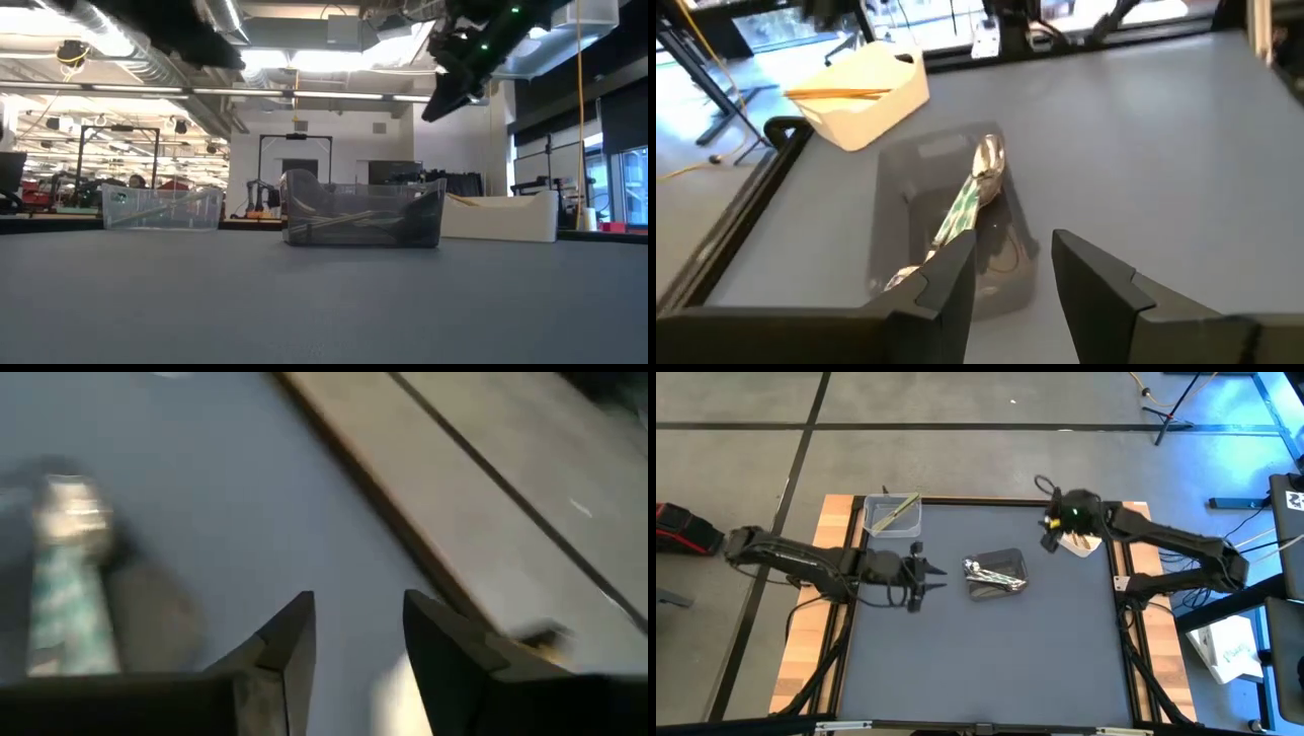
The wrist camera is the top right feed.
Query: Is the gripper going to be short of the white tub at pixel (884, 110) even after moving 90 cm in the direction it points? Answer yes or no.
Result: no
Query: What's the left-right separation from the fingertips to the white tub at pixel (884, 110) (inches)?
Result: left: 6.5
